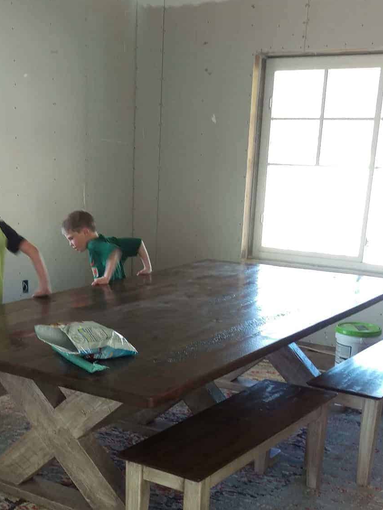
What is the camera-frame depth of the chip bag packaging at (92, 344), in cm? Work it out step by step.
Edge pixels: (34, 327), (137, 352)
Physical size across the line of sight ≈ 33.3 cm
Apparent size = √((137 − 34)² + (352 − 327)²) = 106 px
Focal length ≈ 690 px
Distance from the camera = focal length × physical size / apparent size = 690 × 33.3 / 106 = 216.8 cm
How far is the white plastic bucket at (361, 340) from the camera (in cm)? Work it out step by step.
Edge pixels: (335, 338), (381, 338)
Physical size across the line of sight ≈ 27.3 cm
Apparent size = 381 − 335 = 46 px
Distance from the camera = focal length × physical size / apparent size = 690 × 27.3 / 46 = 409.5 cm
